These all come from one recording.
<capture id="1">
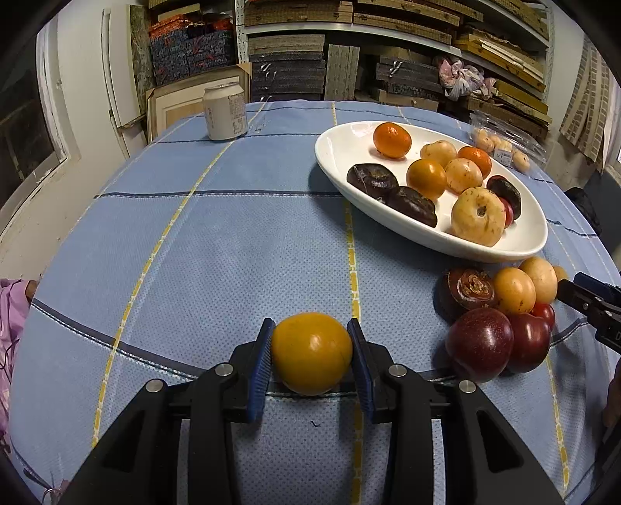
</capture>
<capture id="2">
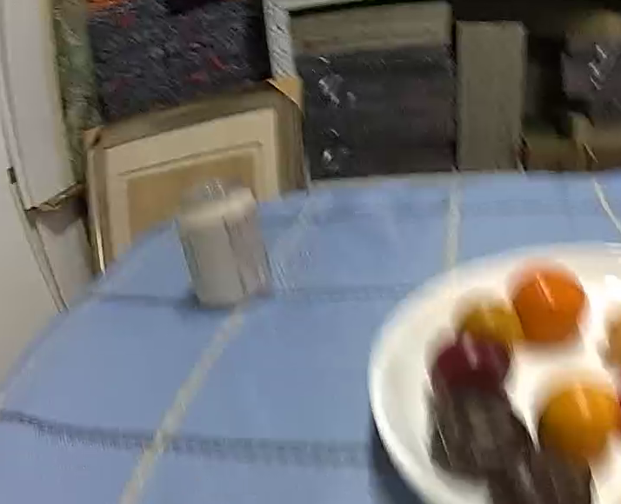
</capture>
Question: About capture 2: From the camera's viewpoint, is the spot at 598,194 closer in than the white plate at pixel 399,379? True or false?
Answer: false

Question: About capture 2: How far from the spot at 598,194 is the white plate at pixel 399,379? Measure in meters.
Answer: Best guess: 0.389 m.

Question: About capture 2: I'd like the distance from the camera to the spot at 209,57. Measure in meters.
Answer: 1.426 m from the camera.

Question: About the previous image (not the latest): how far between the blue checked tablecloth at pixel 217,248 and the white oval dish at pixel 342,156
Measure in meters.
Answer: 0.158 m

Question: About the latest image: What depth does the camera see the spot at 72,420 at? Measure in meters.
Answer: 0.315 m or so.

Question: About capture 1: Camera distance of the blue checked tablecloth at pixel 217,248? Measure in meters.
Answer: 0.169 m or so.

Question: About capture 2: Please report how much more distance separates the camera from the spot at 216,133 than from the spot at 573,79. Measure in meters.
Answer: Roughly 0.186 m.

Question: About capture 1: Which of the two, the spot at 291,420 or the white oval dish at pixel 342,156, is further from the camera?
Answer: the white oval dish at pixel 342,156

